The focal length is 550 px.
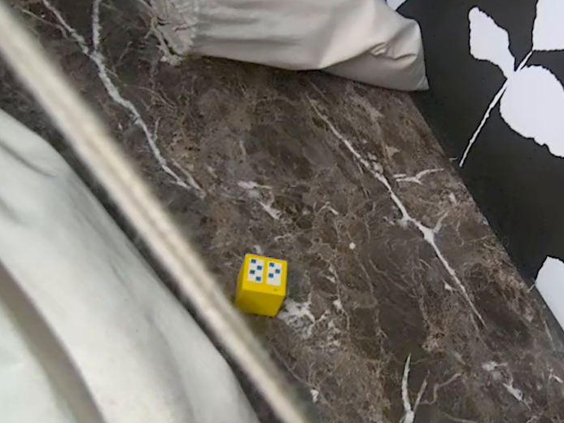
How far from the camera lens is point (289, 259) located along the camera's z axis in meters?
0.455

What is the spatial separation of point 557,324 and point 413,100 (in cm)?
30.2

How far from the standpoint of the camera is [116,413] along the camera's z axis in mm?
248

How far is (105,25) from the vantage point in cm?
56.6

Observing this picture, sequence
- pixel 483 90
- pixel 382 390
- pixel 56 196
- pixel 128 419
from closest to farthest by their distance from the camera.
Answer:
pixel 128 419 → pixel 56 196 → pixel 382 390 → pixel 483 90

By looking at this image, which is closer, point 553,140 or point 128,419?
point 128,419

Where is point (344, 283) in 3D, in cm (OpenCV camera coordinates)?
(5.3, 5.6, 45.4)

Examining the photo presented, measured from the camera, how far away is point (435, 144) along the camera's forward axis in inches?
23.97

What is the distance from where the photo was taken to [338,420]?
0.380m

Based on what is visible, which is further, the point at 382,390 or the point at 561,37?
the point at 561,37

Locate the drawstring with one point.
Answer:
[104,141]

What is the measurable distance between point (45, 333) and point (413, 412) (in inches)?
9.88

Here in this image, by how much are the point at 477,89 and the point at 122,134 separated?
36.0cm

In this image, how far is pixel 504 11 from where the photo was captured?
1.812 feet

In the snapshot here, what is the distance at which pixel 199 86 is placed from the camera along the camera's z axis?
1.807 ft

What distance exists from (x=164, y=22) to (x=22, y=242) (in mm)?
367

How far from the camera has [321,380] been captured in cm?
39.5

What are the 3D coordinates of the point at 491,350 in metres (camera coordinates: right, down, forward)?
(0.182, 0.115, 0.449)
